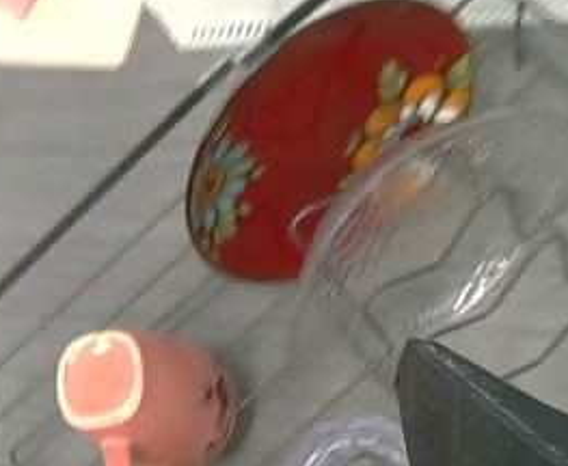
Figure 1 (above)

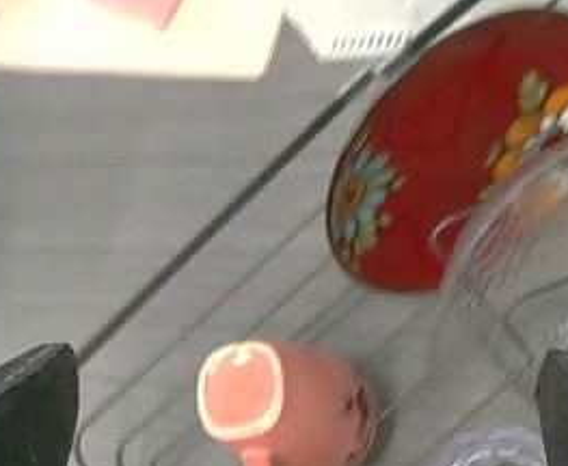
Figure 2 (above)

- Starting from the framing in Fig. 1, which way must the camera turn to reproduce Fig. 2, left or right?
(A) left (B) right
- (A) left
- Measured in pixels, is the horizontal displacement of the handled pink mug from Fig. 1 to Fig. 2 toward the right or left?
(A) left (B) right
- (B) right
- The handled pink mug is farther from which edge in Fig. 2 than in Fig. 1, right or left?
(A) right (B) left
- (B) left
